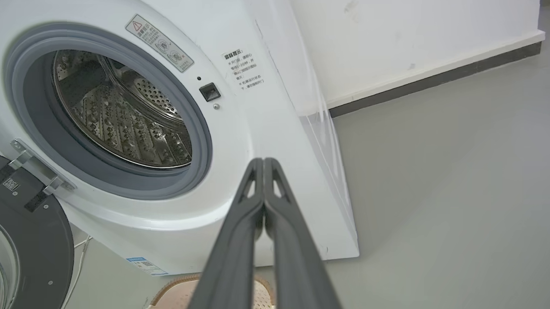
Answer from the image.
Given the dark skirting seen at [434, 78] and the surface at [201, 21], the farther one from the lens is the dark skirting seen at [434, 78].
How much farther the surface at [363, 56] is than the surface at [16, 26] from the camera: 558 millimetres.
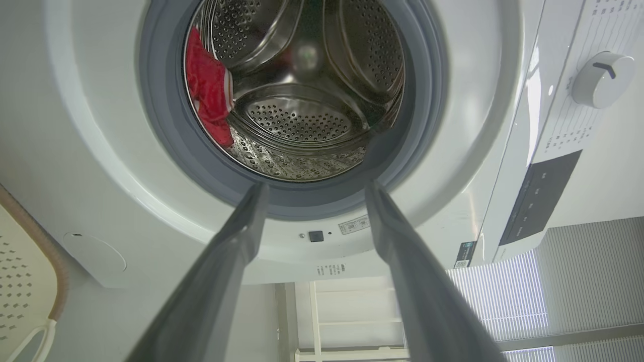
Given the surface at [585, 24] and the clothes seen at [207, 93], the farther one from the lens is the clothes seen at [207, 93].
How much farther the surface at [89, 306] is than the surface at [127, 148] from the camera: 158 millimetres.
